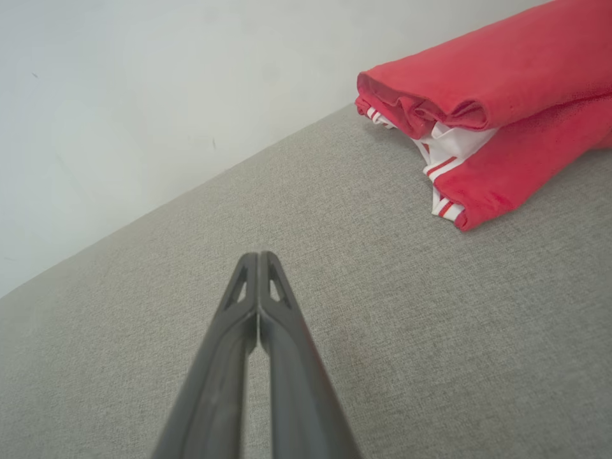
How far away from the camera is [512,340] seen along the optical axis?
0.15 m

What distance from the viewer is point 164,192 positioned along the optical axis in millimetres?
604

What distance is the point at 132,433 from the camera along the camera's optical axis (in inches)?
7.13

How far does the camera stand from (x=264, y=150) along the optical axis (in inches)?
16.57

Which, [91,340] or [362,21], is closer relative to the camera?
[91,340]

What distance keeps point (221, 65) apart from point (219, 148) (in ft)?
0.44

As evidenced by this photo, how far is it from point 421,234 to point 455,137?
60mm

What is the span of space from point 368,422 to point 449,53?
247 mm

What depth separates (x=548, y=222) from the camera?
0.589 ft

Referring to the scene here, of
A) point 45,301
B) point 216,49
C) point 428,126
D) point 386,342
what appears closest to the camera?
point 386,342

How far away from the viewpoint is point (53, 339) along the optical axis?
0.29 m

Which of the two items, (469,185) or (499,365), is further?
(469,185)

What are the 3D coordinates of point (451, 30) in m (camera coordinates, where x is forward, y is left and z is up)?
(0.532, -0.226, 0.310)

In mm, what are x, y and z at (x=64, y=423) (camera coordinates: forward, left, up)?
(206, 184, -149)

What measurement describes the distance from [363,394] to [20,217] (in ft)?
2.46

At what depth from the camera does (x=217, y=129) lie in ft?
1.82

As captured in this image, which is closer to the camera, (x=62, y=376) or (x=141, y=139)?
(x=62, y=376)

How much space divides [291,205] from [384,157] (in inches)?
3.49

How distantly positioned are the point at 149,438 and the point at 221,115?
49.8 cm

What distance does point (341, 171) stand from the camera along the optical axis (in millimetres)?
290

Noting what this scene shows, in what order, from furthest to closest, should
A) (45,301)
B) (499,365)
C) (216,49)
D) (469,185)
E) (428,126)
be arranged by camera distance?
1. (216,49)
2. (45,301)
3. (428,126)
4. (469,185)
5. (499,365)

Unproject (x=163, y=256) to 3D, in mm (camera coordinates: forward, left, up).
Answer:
(311, 148, -28)

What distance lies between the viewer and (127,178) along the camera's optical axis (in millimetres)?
575
